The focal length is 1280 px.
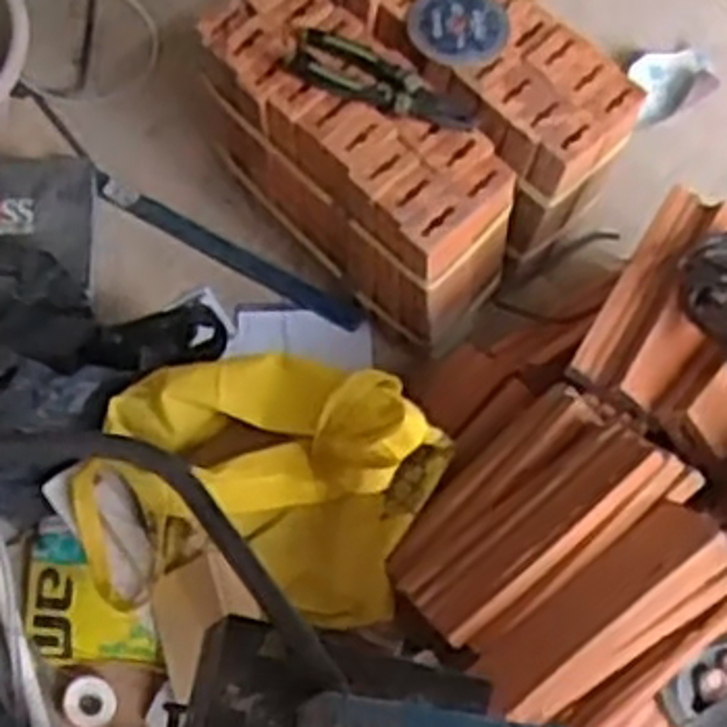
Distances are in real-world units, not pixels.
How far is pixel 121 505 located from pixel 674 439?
52.5cm

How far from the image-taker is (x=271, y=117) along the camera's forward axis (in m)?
1.277

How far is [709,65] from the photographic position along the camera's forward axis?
160.5 centimetres

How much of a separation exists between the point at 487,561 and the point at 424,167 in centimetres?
39.3

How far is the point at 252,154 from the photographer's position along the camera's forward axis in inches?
54.00

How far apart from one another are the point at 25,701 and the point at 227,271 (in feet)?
1.712

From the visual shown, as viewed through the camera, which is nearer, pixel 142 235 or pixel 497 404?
pixel 497 404

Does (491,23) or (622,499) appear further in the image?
(491,23)

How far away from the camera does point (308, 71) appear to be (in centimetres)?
128.5

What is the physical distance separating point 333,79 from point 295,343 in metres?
0.305

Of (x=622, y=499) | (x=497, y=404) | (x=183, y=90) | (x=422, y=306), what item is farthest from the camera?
(x=183, y=90)

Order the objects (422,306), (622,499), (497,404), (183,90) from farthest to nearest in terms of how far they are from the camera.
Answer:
(183,90) → (422,306) → (497,404) → (622,499)

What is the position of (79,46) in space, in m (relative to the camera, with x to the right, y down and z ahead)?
(-0.331, -0.367, 1.500)

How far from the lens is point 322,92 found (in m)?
1.274

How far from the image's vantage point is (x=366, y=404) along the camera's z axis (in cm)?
116.7

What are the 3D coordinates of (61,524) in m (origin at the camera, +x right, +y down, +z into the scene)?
(-0.306, 0.163, 1.265)

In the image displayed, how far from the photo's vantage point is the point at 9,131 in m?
1.501

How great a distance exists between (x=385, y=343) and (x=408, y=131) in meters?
0.256

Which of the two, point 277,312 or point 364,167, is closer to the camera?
point 364,167

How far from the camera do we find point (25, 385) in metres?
1.201

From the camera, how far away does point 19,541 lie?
1271 millimetres

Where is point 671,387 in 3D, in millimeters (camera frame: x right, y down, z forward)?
(271, 23, 1164)

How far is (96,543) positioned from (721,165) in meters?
0.851
